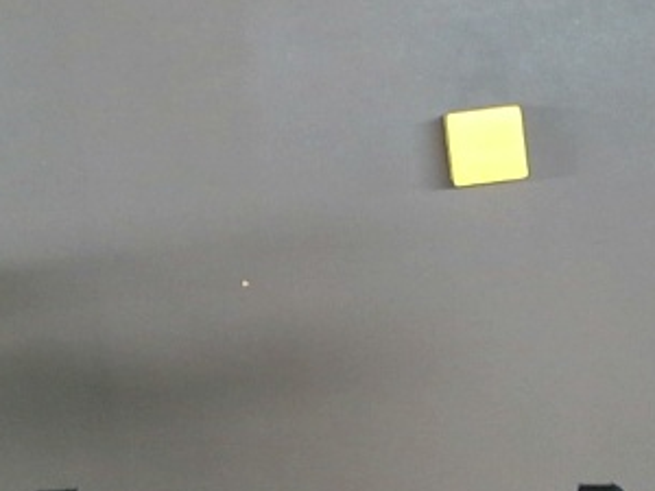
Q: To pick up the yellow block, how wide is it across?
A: 2.1 inches
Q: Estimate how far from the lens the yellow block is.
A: 22.6 inches
